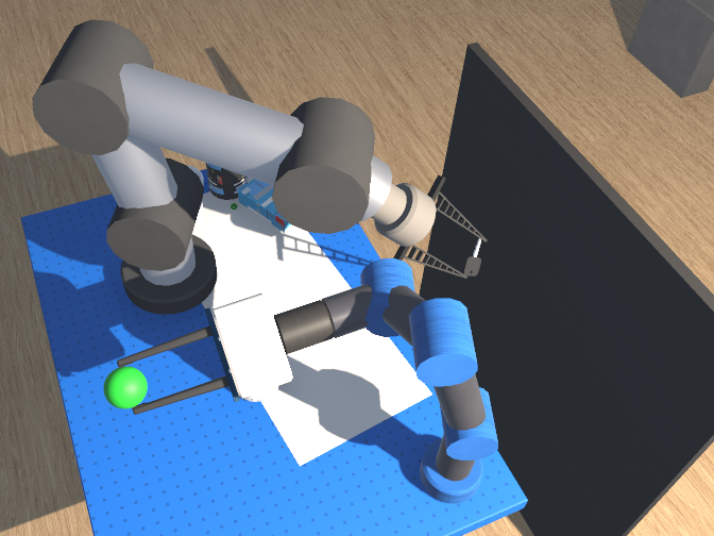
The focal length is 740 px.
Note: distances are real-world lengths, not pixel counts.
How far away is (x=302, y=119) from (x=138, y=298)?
1.317 ft

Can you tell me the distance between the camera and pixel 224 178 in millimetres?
1203

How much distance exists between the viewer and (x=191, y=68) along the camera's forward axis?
2.771m

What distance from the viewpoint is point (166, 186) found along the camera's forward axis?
965mm

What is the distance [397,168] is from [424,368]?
183.8cm

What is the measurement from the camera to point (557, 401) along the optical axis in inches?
56.76

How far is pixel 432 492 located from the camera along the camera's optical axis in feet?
3.043

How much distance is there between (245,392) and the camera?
749mm

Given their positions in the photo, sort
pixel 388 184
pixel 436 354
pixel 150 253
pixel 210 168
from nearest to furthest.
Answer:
pixel 436 354, pixel 388 184, pixel 150 253, pixel 210 168

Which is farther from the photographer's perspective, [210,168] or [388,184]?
[210,168]

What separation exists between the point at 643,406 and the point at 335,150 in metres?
0.710

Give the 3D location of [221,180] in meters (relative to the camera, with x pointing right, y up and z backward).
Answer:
(-0.221, 0.143, -1.207)

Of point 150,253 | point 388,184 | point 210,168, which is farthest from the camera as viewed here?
point 210,168

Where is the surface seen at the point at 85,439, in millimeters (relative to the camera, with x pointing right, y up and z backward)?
(-354, -224, -960)

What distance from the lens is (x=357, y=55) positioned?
2875 millimetres

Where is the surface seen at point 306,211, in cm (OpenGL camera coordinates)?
(-5.7, 6.4, -83.9)

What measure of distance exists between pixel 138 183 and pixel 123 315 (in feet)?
0.809

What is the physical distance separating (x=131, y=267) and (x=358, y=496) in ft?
1.555

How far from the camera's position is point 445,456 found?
0.885m

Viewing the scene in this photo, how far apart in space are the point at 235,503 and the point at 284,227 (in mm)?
455

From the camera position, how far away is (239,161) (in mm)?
835

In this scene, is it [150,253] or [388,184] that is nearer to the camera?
[388,184]
